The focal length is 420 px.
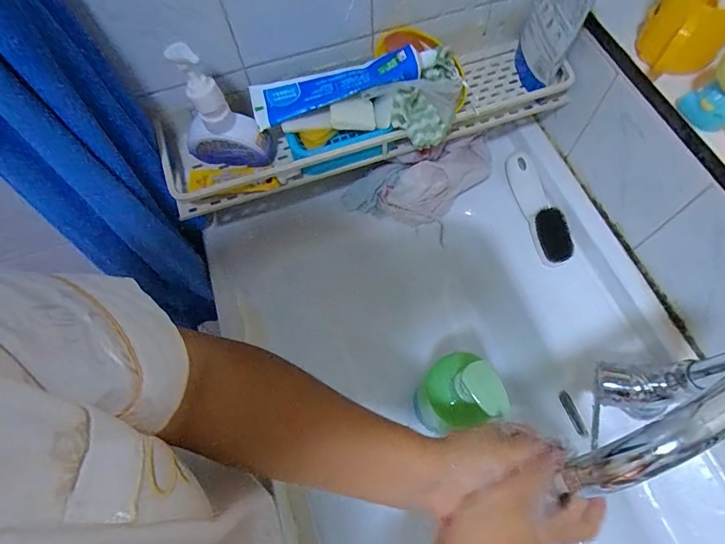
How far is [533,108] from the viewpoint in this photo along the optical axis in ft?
1.718

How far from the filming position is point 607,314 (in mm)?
500

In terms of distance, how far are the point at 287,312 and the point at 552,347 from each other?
0.352m

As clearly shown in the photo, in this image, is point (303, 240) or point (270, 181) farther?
point (303, 240)

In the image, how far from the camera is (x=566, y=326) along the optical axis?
0.524 m

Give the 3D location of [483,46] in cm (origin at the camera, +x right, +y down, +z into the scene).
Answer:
(15.6, -29.0, 53.7)

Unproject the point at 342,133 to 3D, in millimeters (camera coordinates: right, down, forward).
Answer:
(-22, -157, 471)

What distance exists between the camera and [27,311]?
8.25 inches

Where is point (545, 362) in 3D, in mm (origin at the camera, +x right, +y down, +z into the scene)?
(234, 115, 534)

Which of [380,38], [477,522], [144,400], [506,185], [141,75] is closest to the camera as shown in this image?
[144,400]

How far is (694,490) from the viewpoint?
44.2 centimetres

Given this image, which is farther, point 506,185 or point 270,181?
point 506,185

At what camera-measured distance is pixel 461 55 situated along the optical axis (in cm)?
54.2

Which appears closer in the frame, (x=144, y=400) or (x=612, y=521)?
(x=144, y=400)

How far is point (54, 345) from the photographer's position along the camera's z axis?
8.32 inches

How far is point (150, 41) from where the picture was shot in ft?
1.309

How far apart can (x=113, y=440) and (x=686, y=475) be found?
546 millimetres

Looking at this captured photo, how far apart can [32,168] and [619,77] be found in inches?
23.10

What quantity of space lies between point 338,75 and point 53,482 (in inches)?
17.12

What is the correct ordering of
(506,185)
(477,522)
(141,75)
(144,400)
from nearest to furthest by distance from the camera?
(144,400), (477,522), (141,75), (506,185)

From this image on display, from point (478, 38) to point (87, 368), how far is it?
1.797 ft

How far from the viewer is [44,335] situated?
0.210 meters

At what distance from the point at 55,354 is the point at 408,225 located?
16.80 inches
